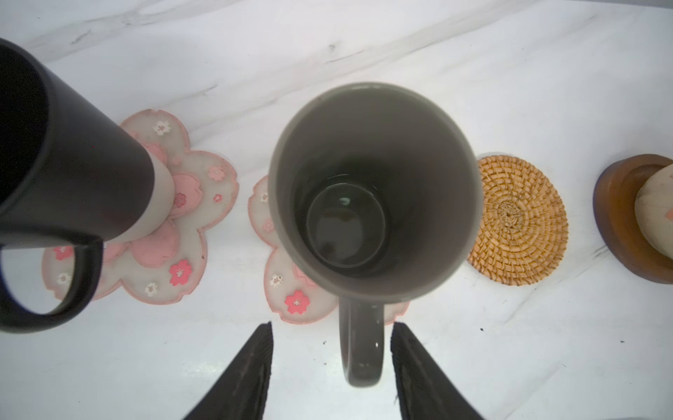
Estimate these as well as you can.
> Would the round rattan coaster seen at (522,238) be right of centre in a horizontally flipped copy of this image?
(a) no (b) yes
a
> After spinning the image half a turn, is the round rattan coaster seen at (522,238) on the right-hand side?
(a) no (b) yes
a
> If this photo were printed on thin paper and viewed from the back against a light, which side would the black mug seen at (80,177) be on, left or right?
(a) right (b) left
a
